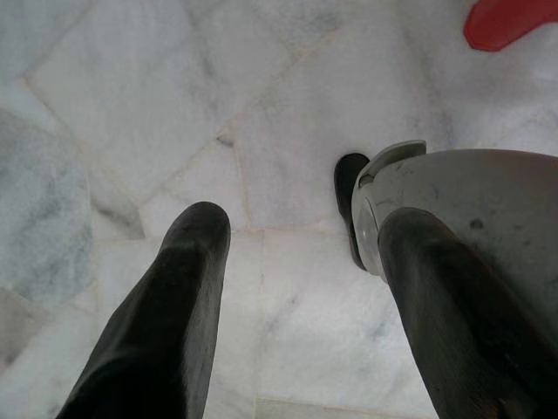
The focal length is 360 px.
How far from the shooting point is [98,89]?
0.638 metres

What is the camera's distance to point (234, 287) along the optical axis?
653 mm

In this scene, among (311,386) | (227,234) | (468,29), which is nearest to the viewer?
(227,234)

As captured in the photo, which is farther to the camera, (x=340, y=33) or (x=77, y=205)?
(x=77, y=205)

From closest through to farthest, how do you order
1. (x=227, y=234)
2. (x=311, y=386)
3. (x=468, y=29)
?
(x=227, y=234), (x=468, y=29), (x=311, y=386)

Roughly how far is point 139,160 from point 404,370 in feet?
2.022

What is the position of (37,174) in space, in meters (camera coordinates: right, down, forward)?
(-0.473, -0.074, 0.669)

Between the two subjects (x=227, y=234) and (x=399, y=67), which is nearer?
(x=227, y=234)

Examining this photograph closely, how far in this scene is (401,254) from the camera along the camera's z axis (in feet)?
0.290

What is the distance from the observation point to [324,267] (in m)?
0.635

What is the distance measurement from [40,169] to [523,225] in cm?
78.4

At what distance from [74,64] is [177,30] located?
0.203m

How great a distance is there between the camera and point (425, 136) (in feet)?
1.930

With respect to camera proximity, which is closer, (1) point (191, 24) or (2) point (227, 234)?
(2) point (227, 234)

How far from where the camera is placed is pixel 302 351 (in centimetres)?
65.5

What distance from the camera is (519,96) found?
570mm

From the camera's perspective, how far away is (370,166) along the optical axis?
0.342m

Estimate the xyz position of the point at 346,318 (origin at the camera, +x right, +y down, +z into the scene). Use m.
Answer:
(0.113, 0.191, 0.641)

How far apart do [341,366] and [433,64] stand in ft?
1.800

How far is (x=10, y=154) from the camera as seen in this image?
0.669 meters

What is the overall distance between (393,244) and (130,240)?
655 millimetres

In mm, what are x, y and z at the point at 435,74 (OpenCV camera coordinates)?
(248, -226, 575)

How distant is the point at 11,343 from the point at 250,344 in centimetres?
49.3
